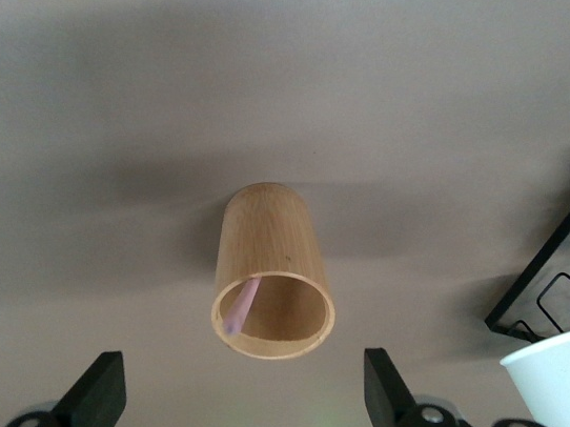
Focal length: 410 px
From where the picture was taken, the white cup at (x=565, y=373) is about 33.4 centimetres away.
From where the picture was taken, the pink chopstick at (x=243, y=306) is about 25.3 centimetres away.
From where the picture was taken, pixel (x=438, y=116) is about 33.9 centimetres away.
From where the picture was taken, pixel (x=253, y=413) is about 52.7 centimetres away.
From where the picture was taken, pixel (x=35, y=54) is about 29.1 centimetres away.
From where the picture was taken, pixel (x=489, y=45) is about 31.3 centimetres away.
